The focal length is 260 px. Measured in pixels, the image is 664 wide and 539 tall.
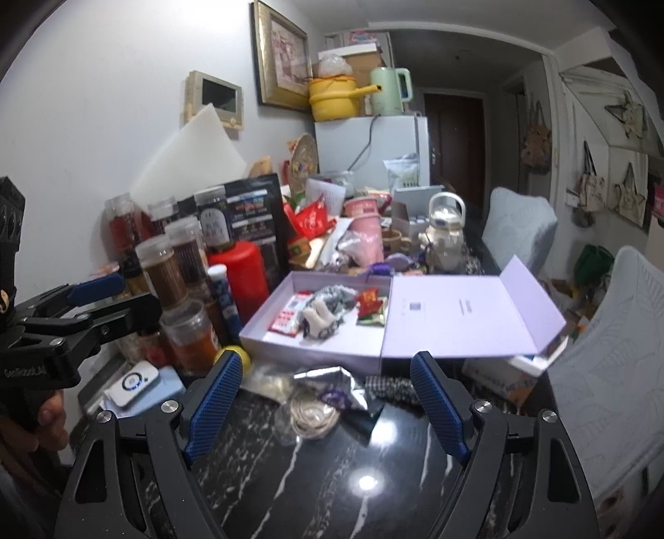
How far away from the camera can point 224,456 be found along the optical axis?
251 mm

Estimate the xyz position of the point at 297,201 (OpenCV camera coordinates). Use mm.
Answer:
(-91, -256, 775)

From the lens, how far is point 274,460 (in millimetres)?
250

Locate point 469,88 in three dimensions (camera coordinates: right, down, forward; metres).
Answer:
(1.979, -2.698, 2.347)

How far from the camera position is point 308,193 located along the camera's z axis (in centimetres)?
72.5

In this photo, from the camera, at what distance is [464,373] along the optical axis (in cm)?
33.1

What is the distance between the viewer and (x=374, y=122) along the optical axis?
0.937m

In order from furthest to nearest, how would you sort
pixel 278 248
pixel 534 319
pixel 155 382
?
pixel 278 248
pixel 155 382
pixel 534 319

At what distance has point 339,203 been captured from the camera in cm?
67.7

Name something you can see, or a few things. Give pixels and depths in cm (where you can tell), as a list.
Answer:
- black-and-white checked cloth (392, 387): 30.9 cm
- red-and-green snack pouch (369, 309): 45.9 cm
- white teapot (444, 236): 55.3 cm
- red printed packet (288, 317): 48.9 cm
- lavender box (315, 344)
- black marble table (332, 476): 22.9 cm

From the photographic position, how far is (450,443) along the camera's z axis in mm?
67

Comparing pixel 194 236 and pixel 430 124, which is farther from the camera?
pixel 430 124

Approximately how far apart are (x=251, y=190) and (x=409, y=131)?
804 millimetres

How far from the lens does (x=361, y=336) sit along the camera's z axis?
0.435 metres

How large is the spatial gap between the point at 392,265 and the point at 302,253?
20.0 centimetres

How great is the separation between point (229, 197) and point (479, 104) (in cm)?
399.1

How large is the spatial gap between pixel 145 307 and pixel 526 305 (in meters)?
0.453
